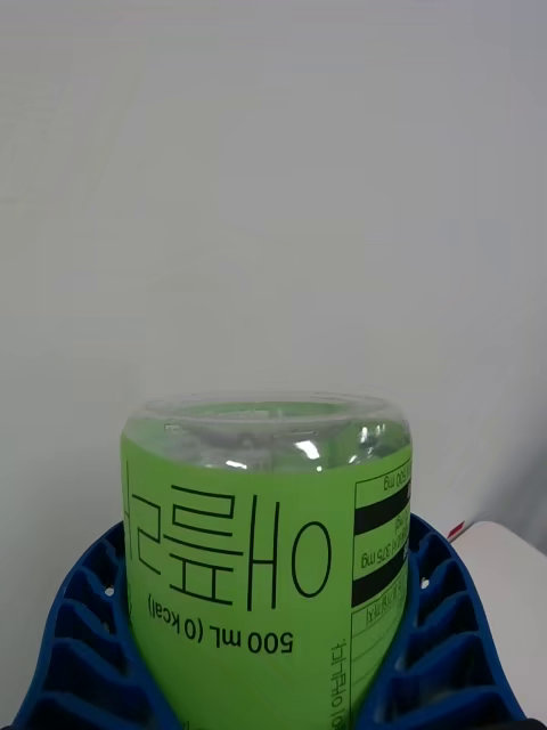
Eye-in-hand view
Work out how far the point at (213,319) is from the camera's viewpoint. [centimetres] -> About 29.5 cm.
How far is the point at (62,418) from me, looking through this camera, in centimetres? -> About 25.5 cm.
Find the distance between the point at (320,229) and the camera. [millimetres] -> About 322 mm.
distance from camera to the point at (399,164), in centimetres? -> About 34.1 cm.
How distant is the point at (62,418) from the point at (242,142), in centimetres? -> About 19.3 cm.
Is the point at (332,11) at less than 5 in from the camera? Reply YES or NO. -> NO.
